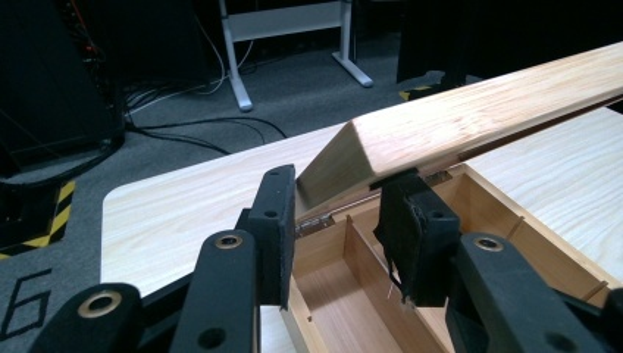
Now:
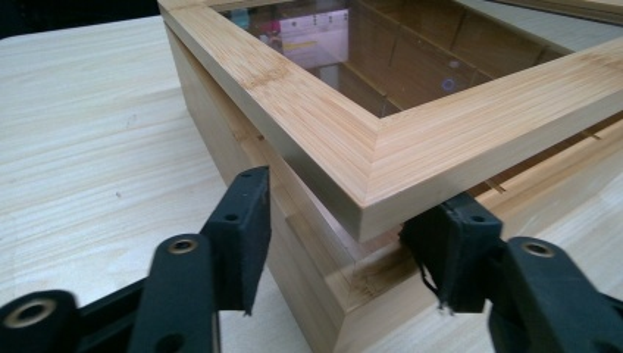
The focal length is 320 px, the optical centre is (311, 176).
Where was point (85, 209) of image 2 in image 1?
out of view
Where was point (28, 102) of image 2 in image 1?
[140, 273]
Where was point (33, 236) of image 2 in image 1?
out of view
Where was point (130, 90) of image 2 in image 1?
hidden
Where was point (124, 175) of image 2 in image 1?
out of view
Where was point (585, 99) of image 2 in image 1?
out of view
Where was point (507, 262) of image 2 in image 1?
on the gripper
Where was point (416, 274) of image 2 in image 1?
on the gripper
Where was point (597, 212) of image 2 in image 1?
out of view
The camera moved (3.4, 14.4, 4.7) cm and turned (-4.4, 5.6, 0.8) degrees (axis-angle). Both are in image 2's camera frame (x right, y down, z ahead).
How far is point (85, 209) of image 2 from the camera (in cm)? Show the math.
In image 1: out of view, so can't triangulate
Estimated depth ≈ 20.0 cm
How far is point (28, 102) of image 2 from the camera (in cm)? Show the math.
In image 1: (140, 273)
Lens distortion: small
With the camera's turn undone = (140, 273) rotated by (4.4, -5.6, -0.8) degrees = (103, 254)
Disparity in y = 254 - 102 = 152 px
Pixels from centre = 254 - 176 = 78 px
Depth = (focal length × move down - pixels from centre × move ahead) / disparity = (320 × 14.4 - 78 × 4.7) / 152 = (4608 - 366.6) / 152 = 4241.4 / 152 = 27.9 cm
